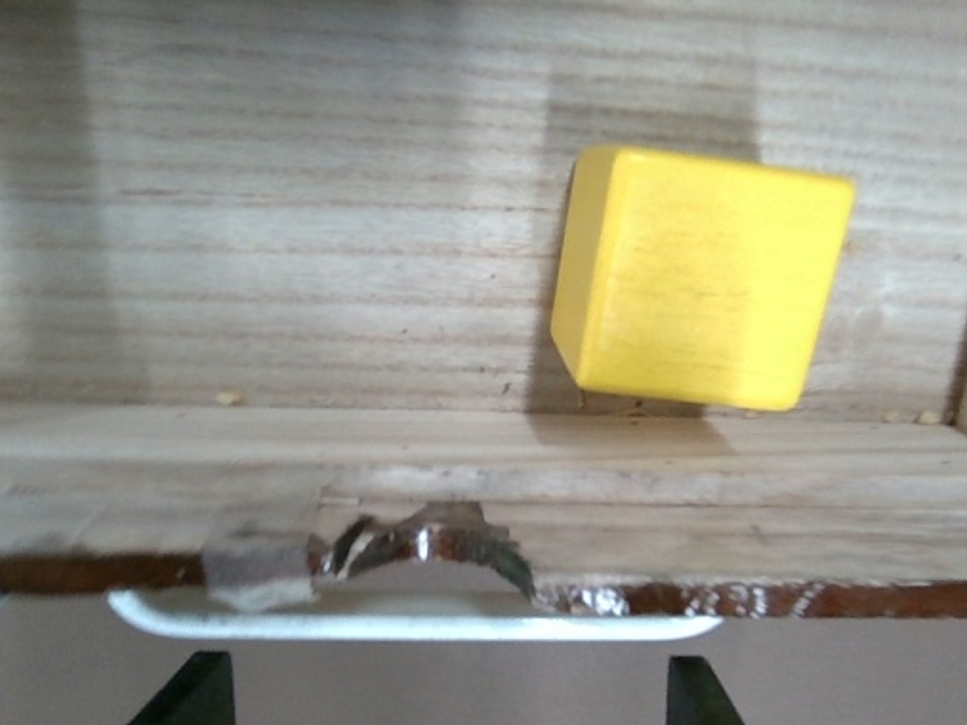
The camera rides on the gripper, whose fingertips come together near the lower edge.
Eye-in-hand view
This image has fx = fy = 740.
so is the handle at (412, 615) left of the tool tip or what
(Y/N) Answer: Y
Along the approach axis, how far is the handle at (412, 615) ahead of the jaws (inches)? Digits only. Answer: 3.0
